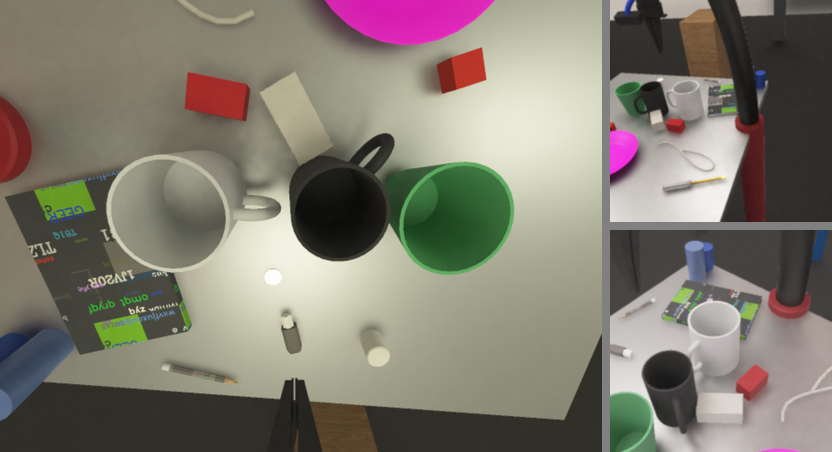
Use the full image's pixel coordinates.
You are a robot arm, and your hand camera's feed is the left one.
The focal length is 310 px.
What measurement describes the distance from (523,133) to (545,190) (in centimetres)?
7.0

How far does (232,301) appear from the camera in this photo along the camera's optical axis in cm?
36.1

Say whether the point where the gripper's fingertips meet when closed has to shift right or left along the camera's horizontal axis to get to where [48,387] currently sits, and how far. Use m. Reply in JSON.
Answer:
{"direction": "left", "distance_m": 1.130}

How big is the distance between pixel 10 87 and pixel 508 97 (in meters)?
0.479

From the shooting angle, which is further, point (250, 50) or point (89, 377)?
point (89, 377)

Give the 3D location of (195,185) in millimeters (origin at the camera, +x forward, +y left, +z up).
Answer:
(320, 108, 41)

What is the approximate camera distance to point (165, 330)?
0.353 meters

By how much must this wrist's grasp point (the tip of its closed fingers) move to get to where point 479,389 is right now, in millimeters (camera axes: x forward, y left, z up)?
(252, -236, -131)

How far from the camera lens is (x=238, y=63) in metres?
0.296

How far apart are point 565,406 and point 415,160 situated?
403 millimetres

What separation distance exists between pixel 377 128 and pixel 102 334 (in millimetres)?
371

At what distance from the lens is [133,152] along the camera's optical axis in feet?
1.027

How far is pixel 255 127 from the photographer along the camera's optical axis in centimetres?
31.2

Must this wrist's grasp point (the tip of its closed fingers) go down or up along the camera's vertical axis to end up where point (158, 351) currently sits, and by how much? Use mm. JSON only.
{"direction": "down", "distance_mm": 66}

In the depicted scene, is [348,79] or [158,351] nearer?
[348,79]

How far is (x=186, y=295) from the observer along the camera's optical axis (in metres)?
0.356

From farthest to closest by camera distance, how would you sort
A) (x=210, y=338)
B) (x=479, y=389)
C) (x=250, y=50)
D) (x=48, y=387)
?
(x=48, y=387)
(x=479, y=389)
(x=210, y=338)
(x=250, y=50)

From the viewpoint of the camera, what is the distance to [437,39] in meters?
0.277

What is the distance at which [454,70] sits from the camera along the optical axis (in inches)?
11.06

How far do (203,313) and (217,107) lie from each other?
0.226 metres

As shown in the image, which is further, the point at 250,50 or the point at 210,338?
the point at 210,338

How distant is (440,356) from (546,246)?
0.179m

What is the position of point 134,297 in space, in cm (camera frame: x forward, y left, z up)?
(34.1, 18.0, -7.7)

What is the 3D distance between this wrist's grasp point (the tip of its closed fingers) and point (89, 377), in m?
0.348

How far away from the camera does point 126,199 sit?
24.4cm

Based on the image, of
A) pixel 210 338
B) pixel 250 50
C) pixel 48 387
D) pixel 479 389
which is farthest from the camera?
pixel 48 387

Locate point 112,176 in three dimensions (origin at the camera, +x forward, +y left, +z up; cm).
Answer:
(30.6, 18.3, 4.8)
